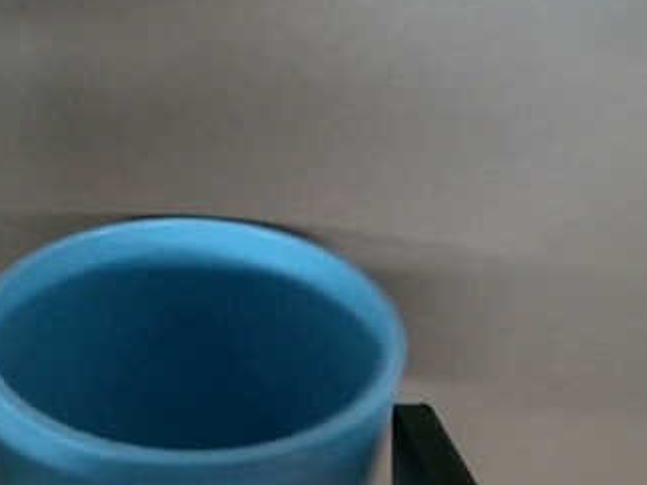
Which direction along each gripper axis, and how far, to get the fingertips on the light-blue cup?
Answer: 0.4 cm to the right, 0.2 cm up, 1.7 cm forward
